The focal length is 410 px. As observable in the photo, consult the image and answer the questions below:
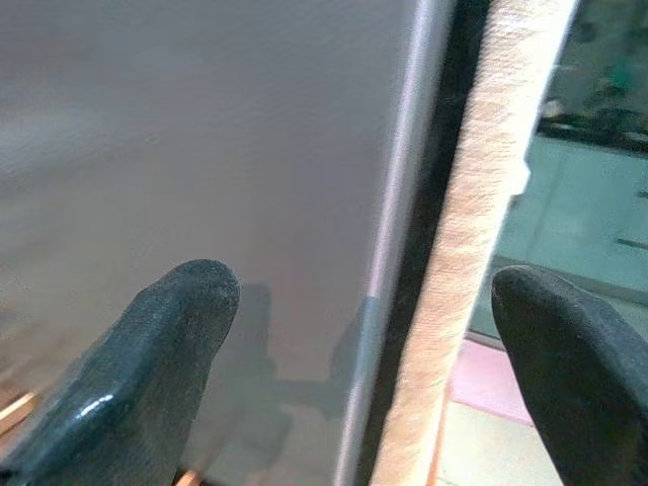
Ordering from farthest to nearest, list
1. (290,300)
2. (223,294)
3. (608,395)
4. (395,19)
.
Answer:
(290,300), (395,19), (223,294), (608,395)

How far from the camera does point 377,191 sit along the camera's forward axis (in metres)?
0.16

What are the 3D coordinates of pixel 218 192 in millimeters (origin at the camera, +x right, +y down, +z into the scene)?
(-48, -22, 180)

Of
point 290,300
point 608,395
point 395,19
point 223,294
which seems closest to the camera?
point 608,395

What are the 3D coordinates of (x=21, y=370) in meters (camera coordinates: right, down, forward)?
(-0.234, 0.096, 0.312)

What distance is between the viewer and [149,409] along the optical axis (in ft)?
0.20

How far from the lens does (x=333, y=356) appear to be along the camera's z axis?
0.20 m

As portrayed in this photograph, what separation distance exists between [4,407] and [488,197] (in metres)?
0.41

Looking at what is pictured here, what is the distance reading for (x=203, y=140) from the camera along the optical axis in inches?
6.73

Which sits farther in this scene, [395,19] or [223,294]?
[395,19]

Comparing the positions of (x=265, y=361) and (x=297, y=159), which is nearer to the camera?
(x=297, y=159)

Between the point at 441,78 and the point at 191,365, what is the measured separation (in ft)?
0.39

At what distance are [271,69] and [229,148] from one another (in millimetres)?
37

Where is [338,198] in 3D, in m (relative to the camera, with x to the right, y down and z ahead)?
(0.004, -0.018, 0.164)

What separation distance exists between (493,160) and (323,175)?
0.208ft

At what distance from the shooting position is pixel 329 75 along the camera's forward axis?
0.14 metres

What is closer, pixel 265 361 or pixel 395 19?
pixel 395 19

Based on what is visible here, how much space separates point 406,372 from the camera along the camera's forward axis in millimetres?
195

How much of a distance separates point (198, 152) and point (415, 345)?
12.8 centimetres

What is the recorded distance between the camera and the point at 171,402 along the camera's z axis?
0.07 m

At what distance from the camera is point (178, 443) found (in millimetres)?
72

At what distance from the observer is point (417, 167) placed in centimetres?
15.1

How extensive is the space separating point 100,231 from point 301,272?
0.370 ft
